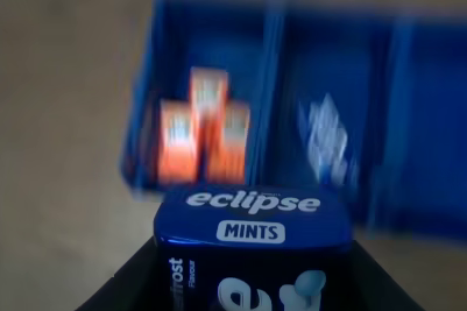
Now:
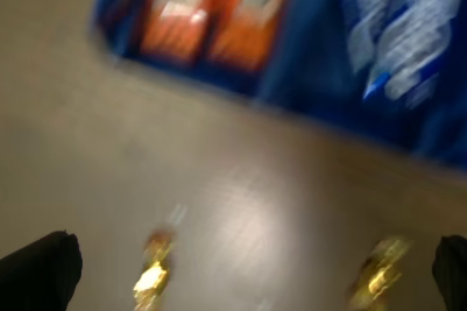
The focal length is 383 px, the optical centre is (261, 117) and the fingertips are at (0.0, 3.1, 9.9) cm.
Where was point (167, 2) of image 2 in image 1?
[171, 145]
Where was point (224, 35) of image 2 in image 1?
[214, 161]
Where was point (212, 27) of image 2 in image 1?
[204, 158]
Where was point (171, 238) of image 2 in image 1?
out of view
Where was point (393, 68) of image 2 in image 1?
[328, 161]
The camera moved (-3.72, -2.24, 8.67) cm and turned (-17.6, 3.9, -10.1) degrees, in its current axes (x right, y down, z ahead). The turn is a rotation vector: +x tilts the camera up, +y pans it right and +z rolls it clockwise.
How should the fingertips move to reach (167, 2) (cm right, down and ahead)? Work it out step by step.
In image 1: (171, 145)
Lens distortion: small, but the shift is too small to rely on once the turn is undone
Estimated depth ≈ 23.1 cm
Right of the camera = (x − centre x) × depth / focal length = (167 − 261) × 23.1 / 383 = -5.7 cm
Down from the camera = (y − centre y) × depth / focal length = (2 − 117) × 23.1 / 383 = -6.9 cm
From the fingertips = (right, down, depth) − fingertips = (-5.7, -6.9, 23.1) − (0.0, 3.1, 9.9) = (-5.7, -10.0, 13.2) cm
Would the fingertips close on that exact spot? no
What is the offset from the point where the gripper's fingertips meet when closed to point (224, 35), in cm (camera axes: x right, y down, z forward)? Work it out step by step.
In image 1: (214, 161)
Lens distortion: small
Without the rotation = (214, 161) rotated by (17.6, -3.9, 10.1) degrees = (190, 31)
Parallax in x = 190 − 224 = -34 px
Pixels from centre = 190 − 261 = -71 px
Depth = (focal length × move right − pixels from centre × move ahead) / parallax = (383 × (-3.72) − (-71) × 8.67) / (-34) = (-1424.76 − (-615.57)) / (-34) = -809.19 / (-34) = 23.8 cm
Right of the camera = (x − centre x) × depth / focal length = (224 − 261) × 23.8 / 383 = -2.3 cm
Down from the camera = (y − centre y) × depth / focal length = (35 − 117) × 23.8 / 383 = -5.1 cm
From the fingertips = (right, down, depth) − fingertips = (-2.3, -5.1, 23.8) − (0.0, 3.1, 9.9) = (-2.3, -8.2, 13.9) cm
Would the fingertips close on that exact spot? no
